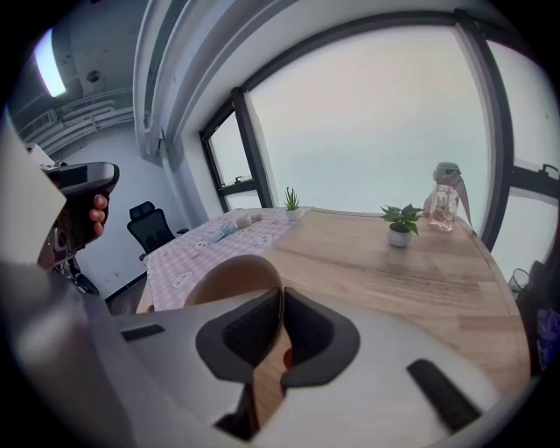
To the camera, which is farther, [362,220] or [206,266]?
[362,220]

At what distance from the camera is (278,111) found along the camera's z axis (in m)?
0.82

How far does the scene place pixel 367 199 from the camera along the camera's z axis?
2.459 feet

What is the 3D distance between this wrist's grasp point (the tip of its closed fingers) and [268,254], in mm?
275

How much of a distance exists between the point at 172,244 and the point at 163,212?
48.47 inches

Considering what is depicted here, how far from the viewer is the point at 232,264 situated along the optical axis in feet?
0.46

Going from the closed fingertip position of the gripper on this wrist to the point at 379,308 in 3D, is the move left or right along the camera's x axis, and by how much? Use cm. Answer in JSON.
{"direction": "right", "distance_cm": 15.6}

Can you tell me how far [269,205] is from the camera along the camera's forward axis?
1.23 metres

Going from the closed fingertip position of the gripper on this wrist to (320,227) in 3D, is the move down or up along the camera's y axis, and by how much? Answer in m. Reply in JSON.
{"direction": "up", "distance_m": 0.035}

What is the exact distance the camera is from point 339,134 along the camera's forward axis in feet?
2.21

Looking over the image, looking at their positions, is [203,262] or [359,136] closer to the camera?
[203,262]

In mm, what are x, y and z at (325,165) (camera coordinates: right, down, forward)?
(279, -384, 826)

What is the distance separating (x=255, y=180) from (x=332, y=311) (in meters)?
1.21

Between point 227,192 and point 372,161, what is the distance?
1.59 metres

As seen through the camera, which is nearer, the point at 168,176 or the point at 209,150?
the point at 209,150

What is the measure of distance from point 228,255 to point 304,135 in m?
0.88

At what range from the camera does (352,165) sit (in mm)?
719

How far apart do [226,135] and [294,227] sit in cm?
139.4

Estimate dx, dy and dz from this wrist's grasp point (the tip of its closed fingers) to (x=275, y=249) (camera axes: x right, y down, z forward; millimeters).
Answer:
(-18, 28, 285)

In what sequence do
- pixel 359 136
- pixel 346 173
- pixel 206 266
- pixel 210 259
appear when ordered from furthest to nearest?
pixel 346 173 > pixel 359 136 > pixel 210 259 > pixel 206 266

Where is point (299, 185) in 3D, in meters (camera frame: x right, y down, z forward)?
(0.129, -0.295, 1.024)

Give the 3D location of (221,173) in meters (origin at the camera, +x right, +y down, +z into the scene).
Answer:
(-0.835, -0.666, 1.630)

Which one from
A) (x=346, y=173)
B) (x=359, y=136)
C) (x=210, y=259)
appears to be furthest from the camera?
(x=346, y=173)

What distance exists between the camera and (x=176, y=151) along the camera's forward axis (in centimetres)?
159.5

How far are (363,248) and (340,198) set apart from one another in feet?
2.10

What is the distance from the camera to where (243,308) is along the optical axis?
2.82 inches

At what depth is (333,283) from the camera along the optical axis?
0.23 m
